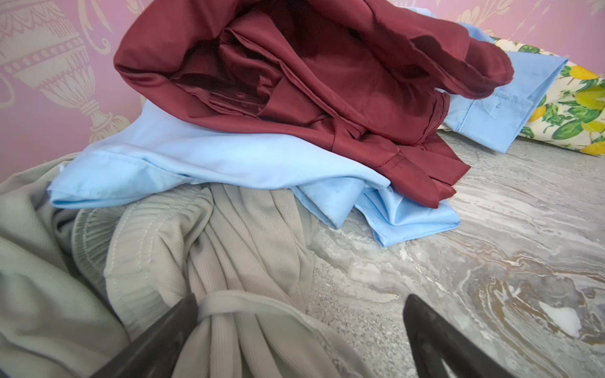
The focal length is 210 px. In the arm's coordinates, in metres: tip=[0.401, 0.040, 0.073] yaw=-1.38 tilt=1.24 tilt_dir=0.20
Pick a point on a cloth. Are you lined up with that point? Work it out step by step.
Cloth: pixel (265, 74)
Spot straight below the gripper: (299, 340)
Error right in the image ≈ -0.025 m
Error up in the image ≈ 0.150 m
Image right, in the arm's axes = (cos(yaw), sin(yaw)) = (cos(-1.38), sin(-1.38)) = (0.190, -0.982)
Image up, in the arm's axes = (-sin(yaw), cos(yaw)) = (0.982, 0.190)
Move = error right × image right + error up × image up = -0.025 × (0.190, -0.982) + 0.150 × (0.982, 0.190) = (0.143, 0.053) m
New position = tip + move = (0.401, 0.040) + (0.143, 0.053) = (0.544, 0.093) m
Distance to move = √(0.143² + 0.053²) = 0.153 m
Lined up (within 0.02 m)? 0.153 ≥ 0.02, so no
